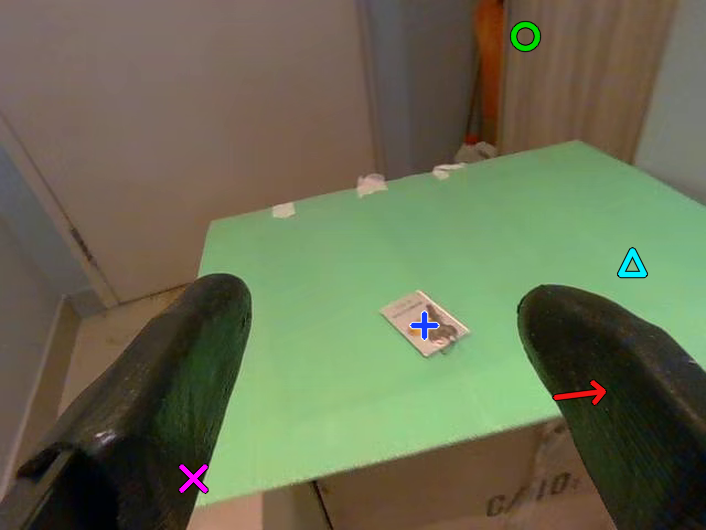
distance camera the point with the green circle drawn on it roughly 91.0 cm
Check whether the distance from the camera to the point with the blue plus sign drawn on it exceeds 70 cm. nope
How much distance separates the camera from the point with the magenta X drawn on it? roughly 7.3 cm
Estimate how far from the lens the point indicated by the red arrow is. roughly 7.4 cm
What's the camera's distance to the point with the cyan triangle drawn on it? roughly 46.2 cm
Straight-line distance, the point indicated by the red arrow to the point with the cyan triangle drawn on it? roughly 46.1 cm
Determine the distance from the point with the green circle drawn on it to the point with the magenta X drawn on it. roughly 104.6 cm
